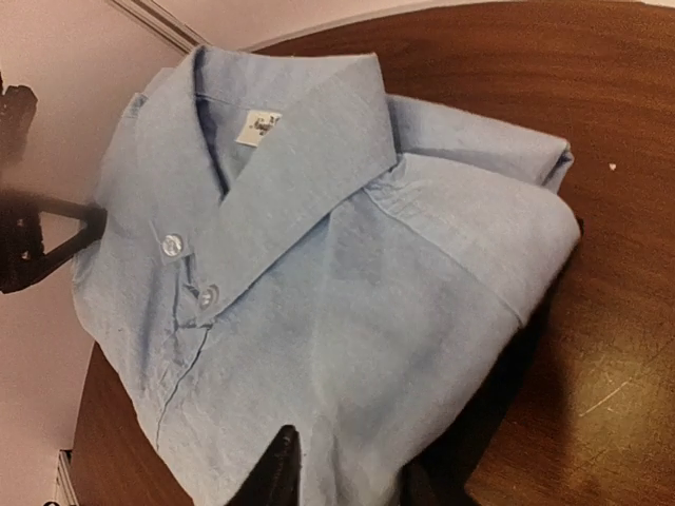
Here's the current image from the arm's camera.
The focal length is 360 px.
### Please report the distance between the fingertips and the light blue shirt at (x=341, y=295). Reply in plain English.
The light blue shirt at (x=341, y=295) sits 5.6 cm from the gripper's fingertips.

